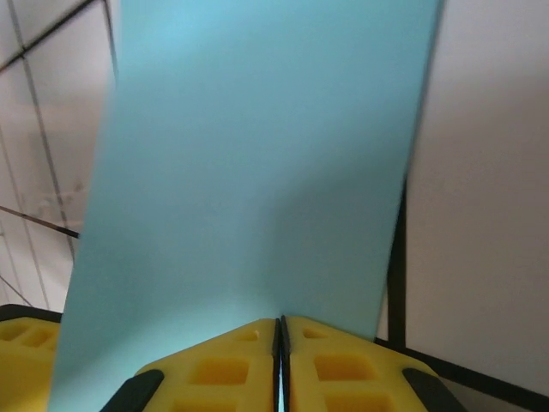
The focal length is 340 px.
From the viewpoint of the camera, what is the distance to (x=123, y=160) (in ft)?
0.436

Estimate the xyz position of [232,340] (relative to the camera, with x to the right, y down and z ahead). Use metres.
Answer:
(-0.009, 0.029, 0.076)

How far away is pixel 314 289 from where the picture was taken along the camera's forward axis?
0.275 feet

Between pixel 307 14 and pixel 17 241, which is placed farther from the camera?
pixel 17 241

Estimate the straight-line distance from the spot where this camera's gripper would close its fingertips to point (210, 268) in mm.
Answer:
33

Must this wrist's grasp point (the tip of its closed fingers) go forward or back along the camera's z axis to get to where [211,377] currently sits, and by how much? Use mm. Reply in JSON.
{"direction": "back", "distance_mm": 21}

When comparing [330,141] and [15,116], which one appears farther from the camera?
[15,116]

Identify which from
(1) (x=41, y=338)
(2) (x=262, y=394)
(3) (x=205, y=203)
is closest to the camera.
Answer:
(2) (x=262, y=394)

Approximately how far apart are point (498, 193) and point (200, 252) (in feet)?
0.282

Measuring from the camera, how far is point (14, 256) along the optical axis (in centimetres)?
33.2

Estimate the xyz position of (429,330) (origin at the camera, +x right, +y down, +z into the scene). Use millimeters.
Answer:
(31, 24, 67)

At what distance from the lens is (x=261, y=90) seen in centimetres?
8.0

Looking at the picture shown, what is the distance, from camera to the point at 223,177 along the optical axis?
0.317 feet

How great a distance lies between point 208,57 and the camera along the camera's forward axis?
0.089 meters

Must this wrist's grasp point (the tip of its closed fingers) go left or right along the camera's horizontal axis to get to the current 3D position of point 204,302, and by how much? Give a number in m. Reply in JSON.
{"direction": "left", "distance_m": 0.026}

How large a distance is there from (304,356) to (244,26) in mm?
75

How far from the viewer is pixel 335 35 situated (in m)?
0.065

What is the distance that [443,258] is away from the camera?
0.062 metres

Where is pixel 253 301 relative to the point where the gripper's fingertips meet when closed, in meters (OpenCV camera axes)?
(-0.008, -0.007, 0.007)

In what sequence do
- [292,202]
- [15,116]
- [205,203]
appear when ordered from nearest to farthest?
[292,202] < [205,203] < [15,116]

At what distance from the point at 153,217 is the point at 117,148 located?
0.032m

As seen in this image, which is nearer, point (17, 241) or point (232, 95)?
point (232, 95)

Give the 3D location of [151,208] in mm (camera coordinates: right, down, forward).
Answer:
(-46, -1, 127)

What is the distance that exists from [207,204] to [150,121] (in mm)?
37

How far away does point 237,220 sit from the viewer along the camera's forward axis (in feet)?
0.318

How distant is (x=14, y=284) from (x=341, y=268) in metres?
0.430

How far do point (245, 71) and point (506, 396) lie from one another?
0.280ft
